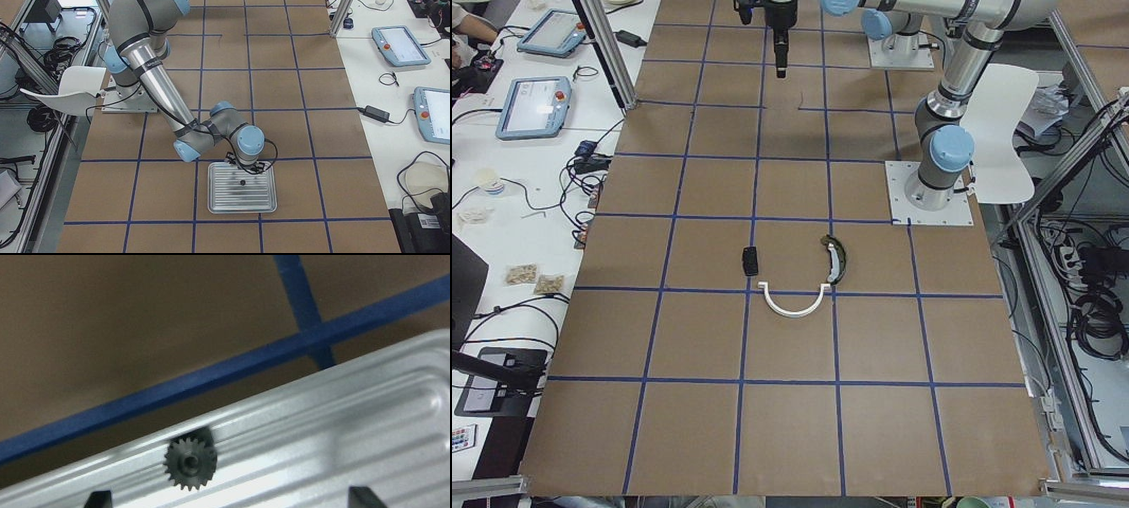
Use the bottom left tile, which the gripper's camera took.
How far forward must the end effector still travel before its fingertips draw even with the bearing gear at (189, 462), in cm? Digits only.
0.6
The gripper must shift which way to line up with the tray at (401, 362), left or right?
right
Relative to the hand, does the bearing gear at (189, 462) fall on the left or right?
left
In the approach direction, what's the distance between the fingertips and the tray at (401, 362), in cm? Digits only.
0.7
